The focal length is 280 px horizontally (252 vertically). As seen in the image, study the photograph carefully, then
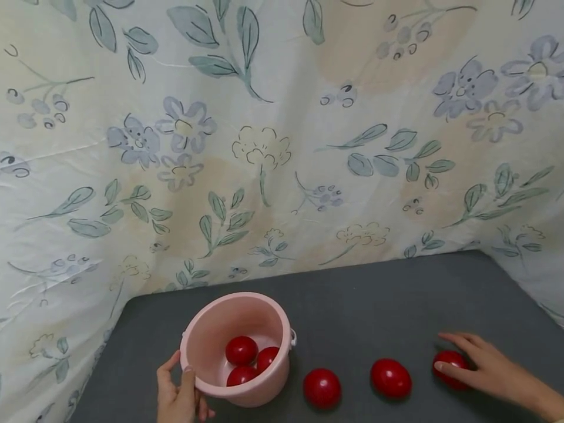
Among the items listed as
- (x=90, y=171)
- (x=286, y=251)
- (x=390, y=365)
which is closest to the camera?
(x=90, y=171)

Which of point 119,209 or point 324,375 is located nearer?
point 324,375

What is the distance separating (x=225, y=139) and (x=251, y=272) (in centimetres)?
42.1

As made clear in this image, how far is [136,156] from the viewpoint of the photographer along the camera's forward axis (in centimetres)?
51.6

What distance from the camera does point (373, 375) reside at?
1.663 feet

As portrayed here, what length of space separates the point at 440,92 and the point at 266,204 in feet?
1.279

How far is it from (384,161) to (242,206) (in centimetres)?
31.0

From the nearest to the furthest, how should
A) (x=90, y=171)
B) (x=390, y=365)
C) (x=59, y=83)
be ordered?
(x=59, y=83)
(x=90, y=171)
(x=390, y=365)

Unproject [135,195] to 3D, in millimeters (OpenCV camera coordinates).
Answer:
(-305, -38, 569)

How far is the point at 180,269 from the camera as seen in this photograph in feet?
2.410

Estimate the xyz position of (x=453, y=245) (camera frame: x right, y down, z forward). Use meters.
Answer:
(0.455, 0.100, 0.741)

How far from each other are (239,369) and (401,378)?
30.3cm

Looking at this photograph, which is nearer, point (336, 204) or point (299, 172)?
point (299, 172)

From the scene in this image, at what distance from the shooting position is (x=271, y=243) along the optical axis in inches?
27.21

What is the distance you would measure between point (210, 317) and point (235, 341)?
12.1cm

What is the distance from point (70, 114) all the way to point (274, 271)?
1.909 ft

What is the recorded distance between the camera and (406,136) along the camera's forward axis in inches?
20.72

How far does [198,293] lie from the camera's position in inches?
31.67

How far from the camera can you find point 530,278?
2.015ft

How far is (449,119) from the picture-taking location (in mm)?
524

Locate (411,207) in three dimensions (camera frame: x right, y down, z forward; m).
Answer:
(0.304, -0.010, 0.654)

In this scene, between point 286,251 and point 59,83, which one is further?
point 286,251

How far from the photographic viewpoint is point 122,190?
55.1 cm
